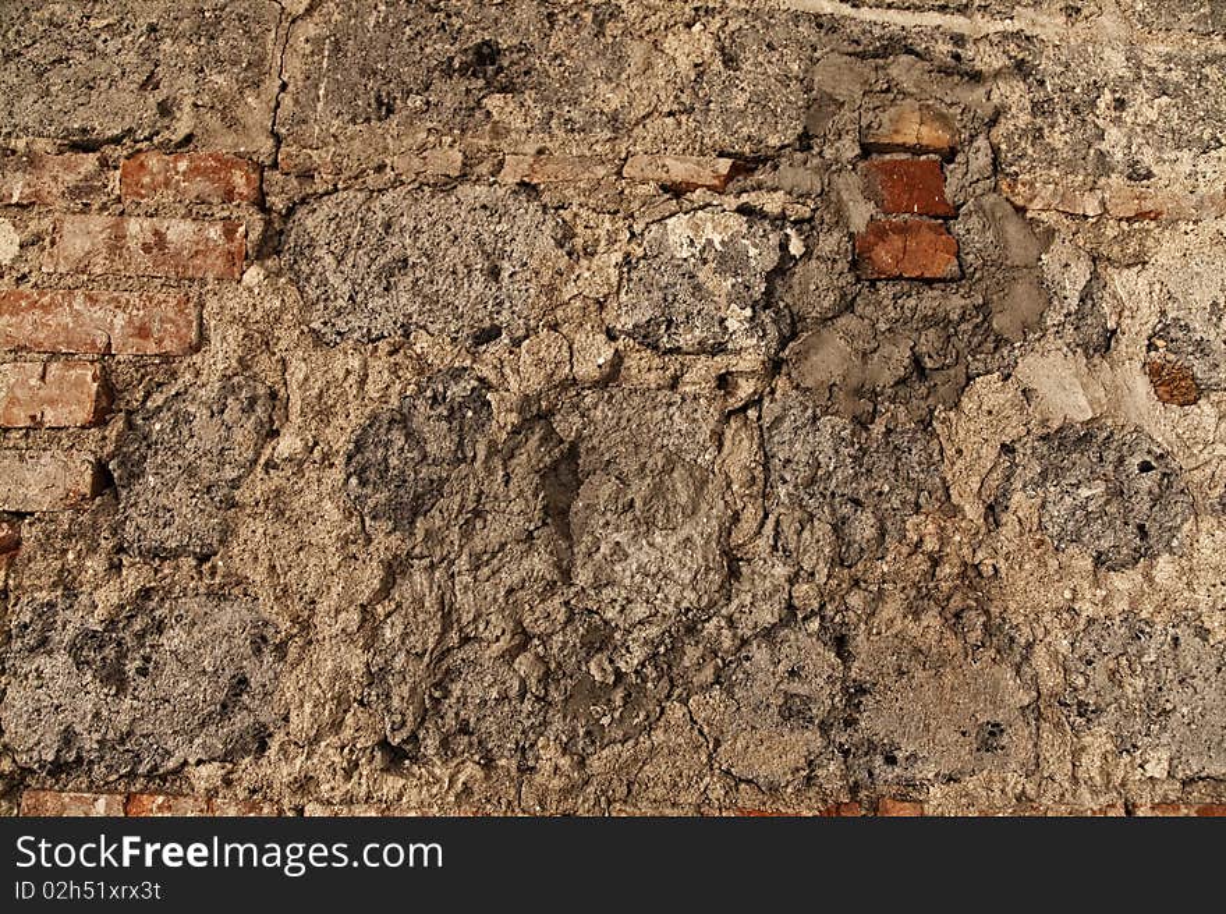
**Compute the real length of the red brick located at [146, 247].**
~0.8 feet.

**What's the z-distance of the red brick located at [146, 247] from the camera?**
~4.8 feet.

